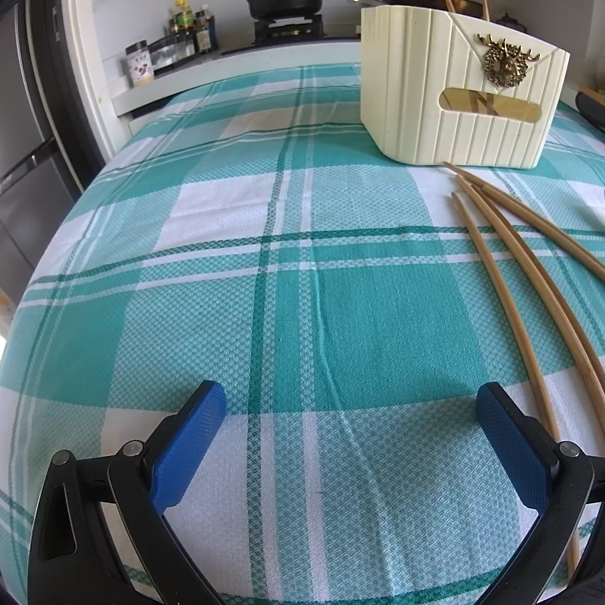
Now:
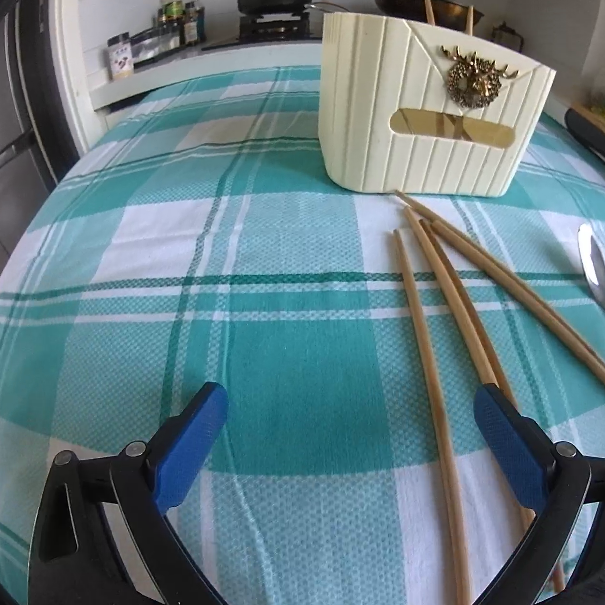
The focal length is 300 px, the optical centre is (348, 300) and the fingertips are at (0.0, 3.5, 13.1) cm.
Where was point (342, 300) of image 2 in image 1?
[420, 248]
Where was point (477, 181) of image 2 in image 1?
[512, 154]
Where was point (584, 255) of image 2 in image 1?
out of view
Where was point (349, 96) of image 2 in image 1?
[402, 78]
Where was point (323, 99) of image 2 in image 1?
[367, 87]
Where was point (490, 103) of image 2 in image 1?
[519, 83]
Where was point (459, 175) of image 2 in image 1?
[497, 149]
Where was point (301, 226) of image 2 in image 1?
[367, 191]
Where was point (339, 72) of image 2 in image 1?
[390, 57]
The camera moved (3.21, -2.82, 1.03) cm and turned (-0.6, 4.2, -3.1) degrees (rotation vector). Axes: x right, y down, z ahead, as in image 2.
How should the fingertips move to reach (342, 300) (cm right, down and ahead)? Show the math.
Match in image 1: (420, 248)
Lens distortion: small
Corrected for the turn = (420, 248) rotated by (0.6, -4.2, 3.1) degrees = (400, 249)
Disparity in x = 400 - 342 = 58 px
Pixels from centre = 400 - 348 = 52 px
Depth = (focal length * move right - pixels from centre * move ahead) / disparity = (300 * 3.21 - 52 * 1.03) / 58 = (963 - 53.56) / 58 = 909.44 / 58 = 15.7 cm
Right of the camera = (x - centre x) * depth / focal length = (342 - 348) * 15.7 / 300 = -0.3 cm
Down from the camera = (y - centre y) * depth / focal length = (300 - 300) * 15.7 / 300 = 0.0 cm
From the fingertips = (right, down, depth) - fingertips = (-0.3, 0.0, 15.7) - (0.0, 3.5, 13.1) = (-0.3, -3.5, 2.6) cm
Is that point where the fingertips would close? no
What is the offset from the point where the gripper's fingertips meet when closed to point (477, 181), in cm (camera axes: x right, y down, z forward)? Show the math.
Match in image 1: (512, 154)
Lens distortion: too large to triangulate
Estimated depth: about 20.6 cm
Right of the camera: about 10.1 cm
Down from the camera: about -9.4 cm
From the fingertips = (right, down, depth) - fingertips = (10.1, -9.4, 20.6) - (0.0, 3.5, 13.1) = (10.1, -12.9, 7.5) cm
Is that point where the fingertips would close? no
